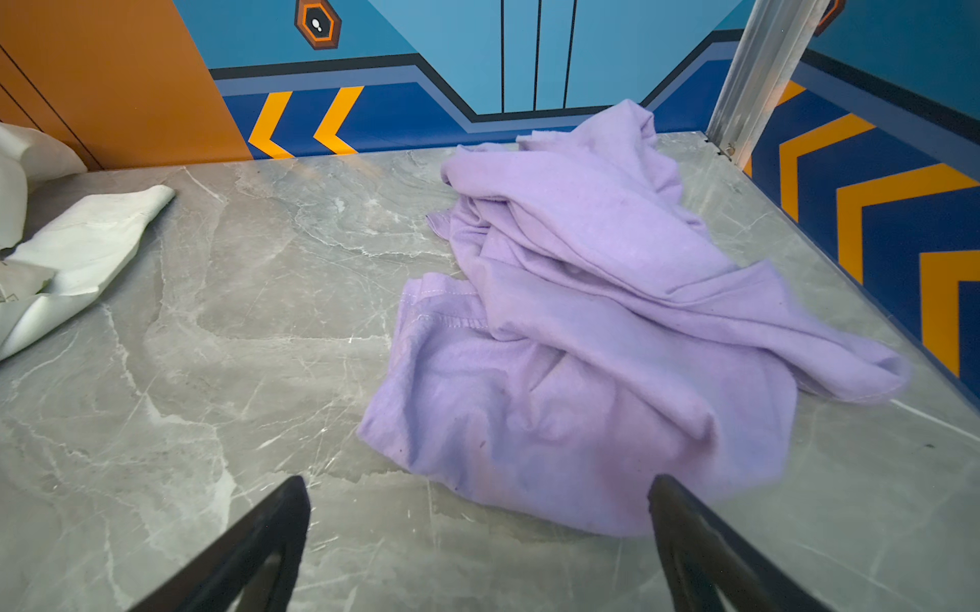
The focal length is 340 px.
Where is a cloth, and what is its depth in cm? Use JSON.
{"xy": [614, 360], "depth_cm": 14.5}
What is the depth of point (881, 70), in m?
0.27
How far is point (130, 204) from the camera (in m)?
0.33
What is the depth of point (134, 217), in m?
0.31
